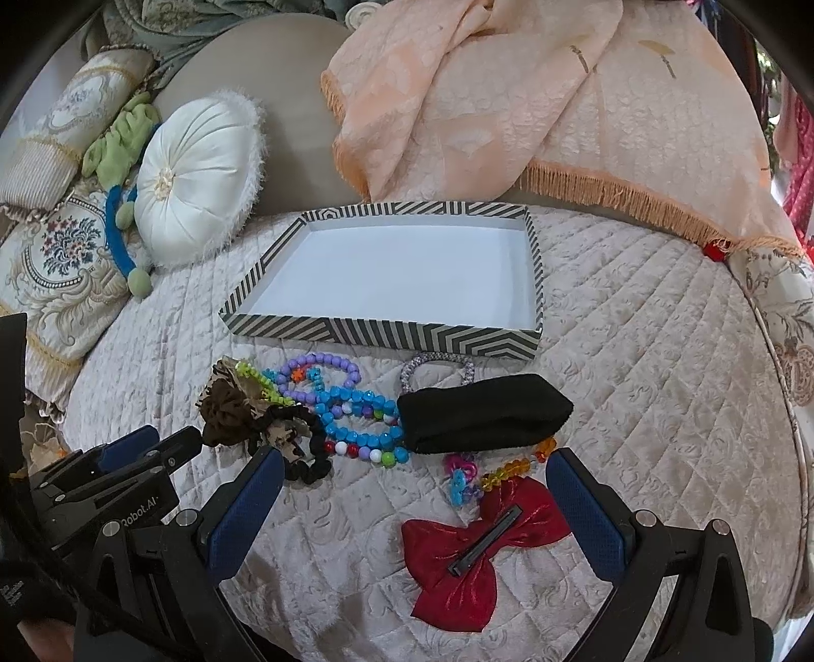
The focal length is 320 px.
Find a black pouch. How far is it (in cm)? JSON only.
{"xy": [515, 410], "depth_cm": 18.1}
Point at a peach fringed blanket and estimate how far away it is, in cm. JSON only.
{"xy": [575, 130], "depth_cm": 30.0}
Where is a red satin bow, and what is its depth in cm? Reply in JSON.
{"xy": [451, 603], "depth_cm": 13.4}
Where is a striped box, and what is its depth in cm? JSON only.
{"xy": [510, 343], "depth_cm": 24.5}
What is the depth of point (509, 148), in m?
0.35
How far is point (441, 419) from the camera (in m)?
0.18
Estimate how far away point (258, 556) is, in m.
0.18
